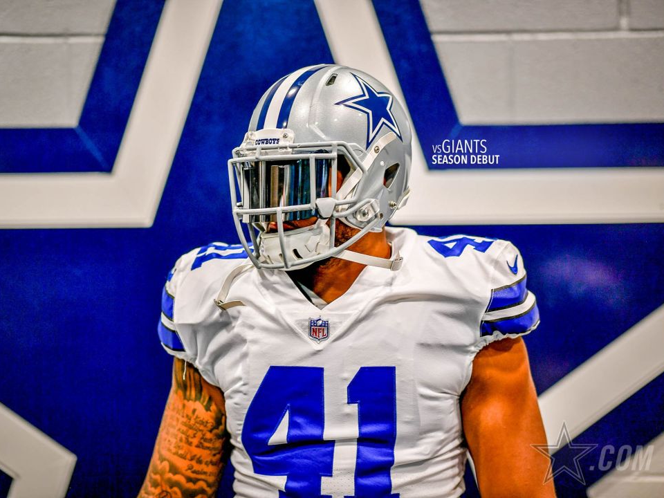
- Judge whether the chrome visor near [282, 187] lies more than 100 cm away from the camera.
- Yes.
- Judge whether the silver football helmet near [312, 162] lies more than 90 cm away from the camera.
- Yes.
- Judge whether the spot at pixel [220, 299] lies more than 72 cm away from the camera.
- Yes.
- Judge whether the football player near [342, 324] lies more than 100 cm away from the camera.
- Yes.
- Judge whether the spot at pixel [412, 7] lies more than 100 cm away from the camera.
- Yes.
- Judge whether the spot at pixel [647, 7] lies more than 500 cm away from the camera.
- No.
